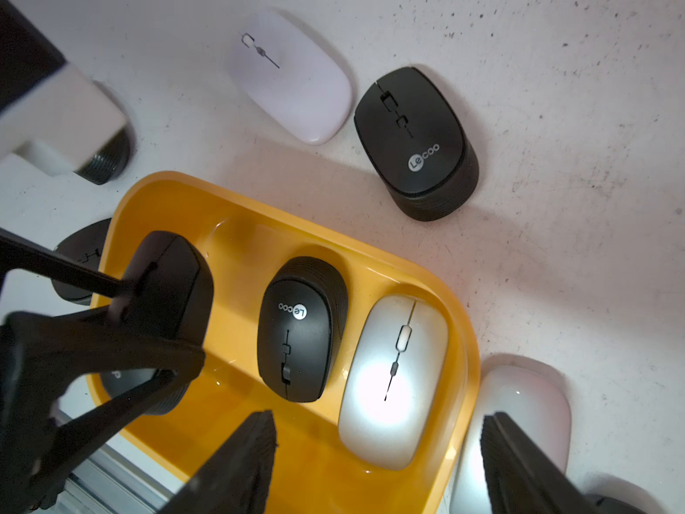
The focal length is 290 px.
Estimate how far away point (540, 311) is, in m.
0.192
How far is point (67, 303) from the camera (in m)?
0.295
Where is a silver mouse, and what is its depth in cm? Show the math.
Pixel: (402, 345)
Edges: (369, 462), (416, 298)
Apparent size = sqrt((416 - 369)^2 + (462 - 298)^2) = 171 px
True size: about 11.0 cm
Depth = focal length * true size / apparent size = 290 * 11.0 / 171 = 18.7 cm
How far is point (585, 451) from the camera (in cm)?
18.6
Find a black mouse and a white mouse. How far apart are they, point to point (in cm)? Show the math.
Black mouse: pixel (411, 134), depth: about 18.3 cm
White mouse: pixel (280, 66), depth: about 23.5 cm
Difference across the image: about 12.3 cm
Depth difference = 23.5 - 18.3 = 5.2 cm
Straight-line distance = sqrt(difference across the image^2 + depth difference^2) = sqrt(12.3^2 + 5.2^2) = 13.4 cm
